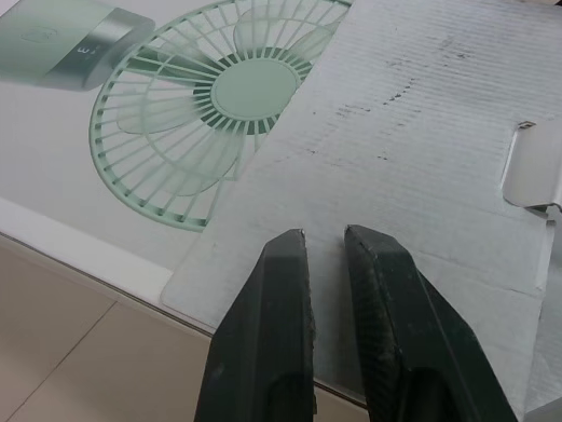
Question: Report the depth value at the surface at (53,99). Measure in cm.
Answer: 14.5

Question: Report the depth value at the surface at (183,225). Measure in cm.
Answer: 11.1

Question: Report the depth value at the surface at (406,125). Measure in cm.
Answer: 11.6

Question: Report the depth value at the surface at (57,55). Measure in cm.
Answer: 15.8

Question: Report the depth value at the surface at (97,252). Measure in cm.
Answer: 10.9

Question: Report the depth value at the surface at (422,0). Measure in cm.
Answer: 14.5

